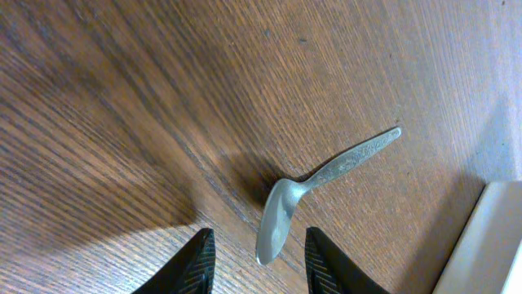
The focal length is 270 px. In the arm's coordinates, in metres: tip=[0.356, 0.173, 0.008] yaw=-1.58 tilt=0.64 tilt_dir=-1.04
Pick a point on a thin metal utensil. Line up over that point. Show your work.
Thin metal utensil: pixel (289, 190)
Where the gripper would land: (232, 219)
Gap right in the picture ≈ 0.030 m
Gap up in the picture ≈ 0.007 m
Picture right, in the arm's axes = (cos(yaw), sin(yaw)) = (cos(-1.58), sin(-1.58)) = (-0.009, -1.000)
Picture up, in the arm's axes = (-sin(yaw), cos(yaw)) = (1.000, -0.009)
Move = gap right × picture right + gap up × picture up = 0.030 × (-0.009, -1.000) + 0.007 × (1.000, -0.009) = (0.007, -0.030) m
New position = tip + move = (0.356, 0.173) + (0.007, -0.030) = (0.363, 0.143) m
Length of the move = √(0.007² + (-0.030)²) = 0.031 m
Already lined up (within 0.02 m)? 0.031 ≥ 0.02, so no
